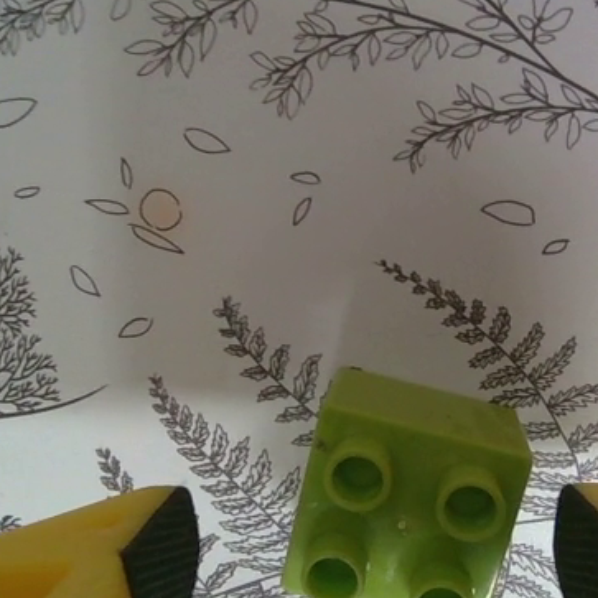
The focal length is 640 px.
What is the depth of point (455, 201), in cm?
10.5
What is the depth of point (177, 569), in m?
0.086
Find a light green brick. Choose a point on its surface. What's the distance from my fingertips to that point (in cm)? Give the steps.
Where the fingertips would meet: at (375, 514), depth ≈ 9.4 cm
Light green brick: at (407, 506), depth ≈ 9.2 cm
Ahead = object depth - fingertip depth = 9.2 - 9.4 = -0.2 cm
Right of the fingertips ≈ 0.5 cm
Down from the fingertips ≈ -0.2 cm
Distance = √(ahead² + right² + down²) = √((-0.2)² + 0.5² + (-0.2)²) = 0.6 cm
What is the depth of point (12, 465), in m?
0.121
